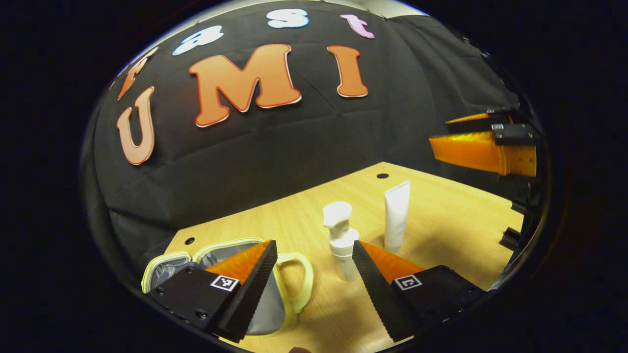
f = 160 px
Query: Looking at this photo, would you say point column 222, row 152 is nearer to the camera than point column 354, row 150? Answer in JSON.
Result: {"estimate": true}
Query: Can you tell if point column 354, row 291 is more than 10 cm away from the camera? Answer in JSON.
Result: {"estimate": true}
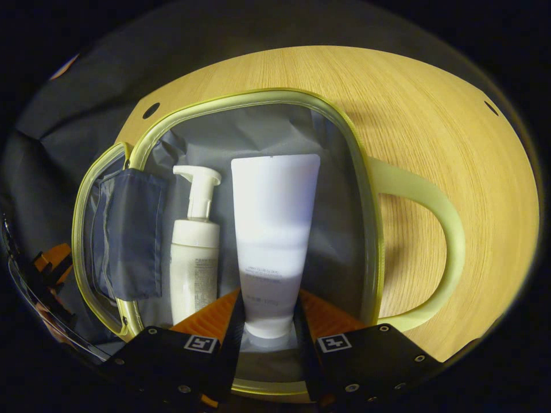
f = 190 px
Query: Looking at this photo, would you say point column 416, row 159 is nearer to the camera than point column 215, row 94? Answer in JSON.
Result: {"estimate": true}
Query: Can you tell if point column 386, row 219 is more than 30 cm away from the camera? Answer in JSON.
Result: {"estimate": false}
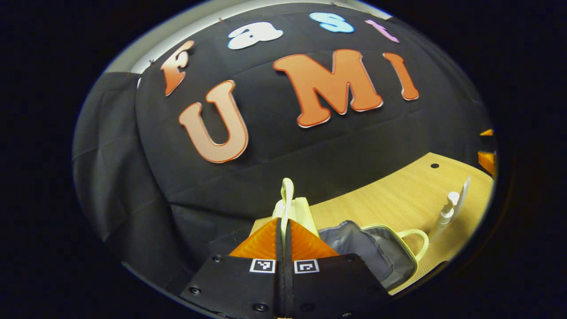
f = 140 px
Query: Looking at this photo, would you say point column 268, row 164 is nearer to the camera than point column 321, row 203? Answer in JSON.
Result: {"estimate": true}
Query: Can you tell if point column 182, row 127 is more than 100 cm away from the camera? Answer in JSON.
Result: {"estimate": false}
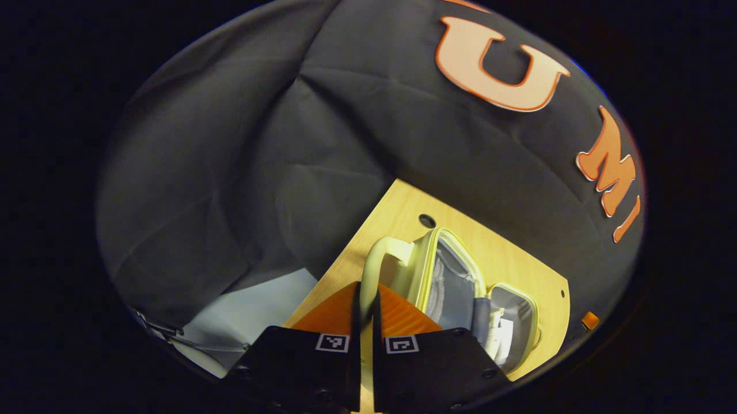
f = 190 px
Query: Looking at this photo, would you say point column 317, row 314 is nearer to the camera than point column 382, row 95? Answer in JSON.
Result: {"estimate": true}
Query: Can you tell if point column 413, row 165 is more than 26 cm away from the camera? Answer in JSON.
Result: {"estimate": true}
